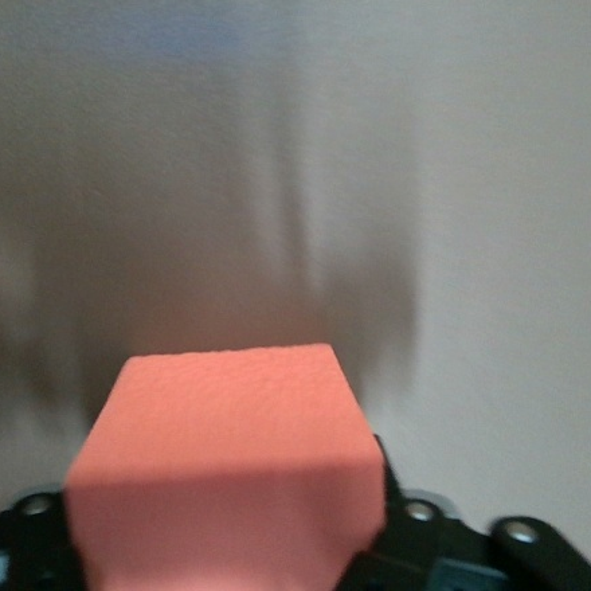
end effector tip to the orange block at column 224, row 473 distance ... 0.073 m
